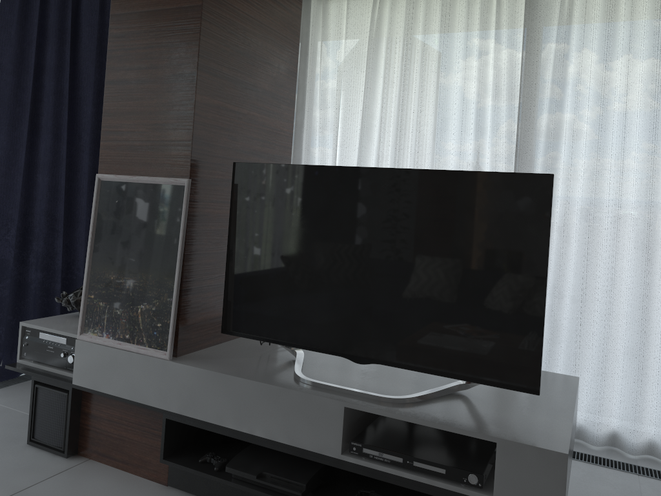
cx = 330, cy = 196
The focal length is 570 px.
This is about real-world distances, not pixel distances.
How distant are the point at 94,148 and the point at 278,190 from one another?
2.22 m

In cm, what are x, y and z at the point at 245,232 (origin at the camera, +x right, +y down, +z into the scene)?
(-34, 14, 230)

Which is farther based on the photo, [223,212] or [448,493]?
[223,212]

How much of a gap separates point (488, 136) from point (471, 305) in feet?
5.22

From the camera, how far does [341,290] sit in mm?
2110

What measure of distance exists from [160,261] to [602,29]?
2476 mm

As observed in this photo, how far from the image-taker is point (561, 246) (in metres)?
3.01

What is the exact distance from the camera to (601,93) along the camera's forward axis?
2.93m

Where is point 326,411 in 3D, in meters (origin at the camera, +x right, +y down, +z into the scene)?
(-0.01, 0.71, 1.89)

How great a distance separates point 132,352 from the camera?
7.42ft

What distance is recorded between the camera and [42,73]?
137 inches

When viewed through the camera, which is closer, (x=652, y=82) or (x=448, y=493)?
(x=448, y=493)

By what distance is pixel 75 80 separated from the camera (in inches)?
146

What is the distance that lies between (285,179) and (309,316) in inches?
21.0

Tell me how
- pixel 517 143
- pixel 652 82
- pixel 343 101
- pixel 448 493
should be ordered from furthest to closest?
pixel 343 101 → pixel 517 143 → pixel 652 82 → pixel 448 493

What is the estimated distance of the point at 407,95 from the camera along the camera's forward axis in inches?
135

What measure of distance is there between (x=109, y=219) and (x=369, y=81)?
1796 millimetres

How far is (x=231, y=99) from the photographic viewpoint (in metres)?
2.46

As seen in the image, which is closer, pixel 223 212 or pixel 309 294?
pixel 309 294

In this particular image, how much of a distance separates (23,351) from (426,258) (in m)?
1.92

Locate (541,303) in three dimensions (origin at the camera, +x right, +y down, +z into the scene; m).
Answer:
(0.67, 0.34, 1.81)

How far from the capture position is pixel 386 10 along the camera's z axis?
11.7ft

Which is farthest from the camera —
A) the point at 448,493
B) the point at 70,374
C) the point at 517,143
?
the point at 517,143
